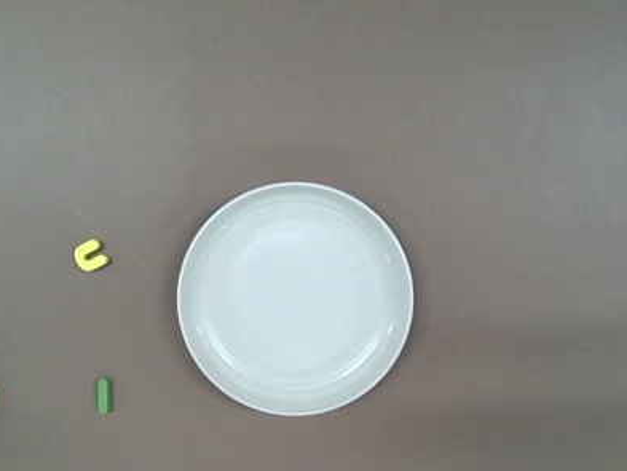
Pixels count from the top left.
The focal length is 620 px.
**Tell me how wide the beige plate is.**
20.0 cm

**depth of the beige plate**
53.7 cm

